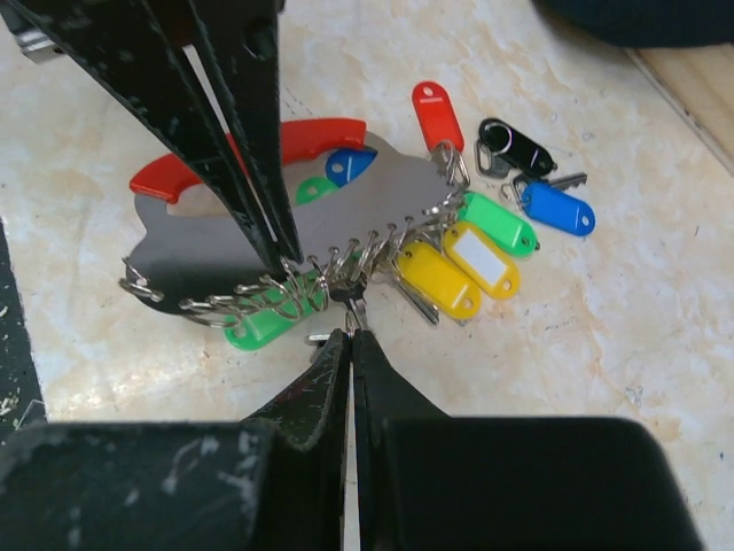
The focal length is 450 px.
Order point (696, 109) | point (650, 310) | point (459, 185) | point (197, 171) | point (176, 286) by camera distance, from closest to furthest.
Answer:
point (197, 171) < point (176, 286) < point (459, 185) < point (650, 310) < point (696, 109)

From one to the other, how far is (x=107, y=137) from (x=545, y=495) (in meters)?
0.23

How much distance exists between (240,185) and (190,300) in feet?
0.16

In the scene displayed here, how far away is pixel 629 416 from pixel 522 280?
92 mm

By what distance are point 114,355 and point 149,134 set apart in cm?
10.3

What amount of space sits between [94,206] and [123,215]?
0.01m

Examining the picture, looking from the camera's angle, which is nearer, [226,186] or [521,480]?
[521,480]

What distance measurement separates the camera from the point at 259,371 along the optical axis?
0.20m

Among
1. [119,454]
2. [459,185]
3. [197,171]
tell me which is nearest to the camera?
[119,454]

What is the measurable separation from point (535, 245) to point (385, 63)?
0.431ft

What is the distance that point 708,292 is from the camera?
0.27 metres

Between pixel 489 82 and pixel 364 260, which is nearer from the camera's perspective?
pixel 364 260

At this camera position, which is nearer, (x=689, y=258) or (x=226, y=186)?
(x=226, y=186)

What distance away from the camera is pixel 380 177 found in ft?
0.66

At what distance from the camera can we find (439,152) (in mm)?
216

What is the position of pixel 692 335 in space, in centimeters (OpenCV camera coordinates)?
(19.0, 3.3, 26.0)

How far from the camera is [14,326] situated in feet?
0.64

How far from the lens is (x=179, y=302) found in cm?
14.9

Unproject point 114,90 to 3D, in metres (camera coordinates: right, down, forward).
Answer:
(-0.052, -0.039, 0.092)

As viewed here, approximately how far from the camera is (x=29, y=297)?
7.25 inches

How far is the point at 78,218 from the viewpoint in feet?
0.64

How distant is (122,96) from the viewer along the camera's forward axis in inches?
3.69

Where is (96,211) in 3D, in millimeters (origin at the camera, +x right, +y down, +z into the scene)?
(-120, -30, 198)
